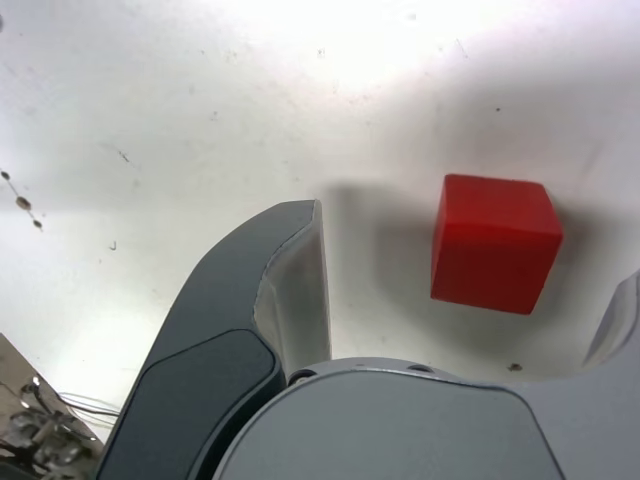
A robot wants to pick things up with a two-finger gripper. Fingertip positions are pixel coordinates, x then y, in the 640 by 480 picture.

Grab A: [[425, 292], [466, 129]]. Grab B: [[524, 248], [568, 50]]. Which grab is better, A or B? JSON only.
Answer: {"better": "A", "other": "finger_hits_object"}

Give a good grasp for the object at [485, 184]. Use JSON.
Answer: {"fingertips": [[394, 212], [578, 262]]}

